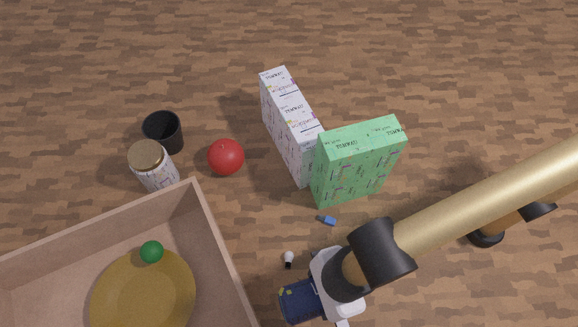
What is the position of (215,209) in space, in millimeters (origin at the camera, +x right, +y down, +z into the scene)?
(-157, 97, 759)

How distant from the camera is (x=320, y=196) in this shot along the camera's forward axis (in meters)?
0.704

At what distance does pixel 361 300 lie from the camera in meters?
0.470

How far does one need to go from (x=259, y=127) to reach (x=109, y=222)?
1.257ft

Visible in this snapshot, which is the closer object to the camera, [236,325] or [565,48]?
[236,325]

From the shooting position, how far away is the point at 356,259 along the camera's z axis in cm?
38.4

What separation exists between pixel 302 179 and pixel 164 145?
0.997ft

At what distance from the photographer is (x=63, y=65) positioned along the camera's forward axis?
0.946 meters

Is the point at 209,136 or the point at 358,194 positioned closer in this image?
the point at 358,194

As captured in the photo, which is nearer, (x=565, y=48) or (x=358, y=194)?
(x=358, y=194)

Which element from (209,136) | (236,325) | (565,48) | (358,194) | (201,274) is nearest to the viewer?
(236,325)

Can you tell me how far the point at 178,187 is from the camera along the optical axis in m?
0.652

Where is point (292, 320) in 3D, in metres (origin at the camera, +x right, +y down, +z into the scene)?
(0.006, 0.239, 0.539)

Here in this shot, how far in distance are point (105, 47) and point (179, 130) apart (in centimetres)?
41.9

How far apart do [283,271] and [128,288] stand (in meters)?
0.292

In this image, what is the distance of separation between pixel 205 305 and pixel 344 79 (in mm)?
635

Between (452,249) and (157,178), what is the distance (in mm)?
611

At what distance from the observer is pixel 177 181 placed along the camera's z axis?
773 mm

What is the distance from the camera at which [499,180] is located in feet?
1.151

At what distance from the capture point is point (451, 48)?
99.6 cm

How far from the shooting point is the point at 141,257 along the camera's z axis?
0.654 meters

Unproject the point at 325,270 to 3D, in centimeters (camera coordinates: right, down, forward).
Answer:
(4.8, 13.7, 45.4)

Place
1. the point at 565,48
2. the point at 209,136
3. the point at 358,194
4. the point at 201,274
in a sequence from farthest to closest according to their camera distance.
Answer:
the point at 565,48, the point at 209,136, the point at 358,194, the point at 201,274
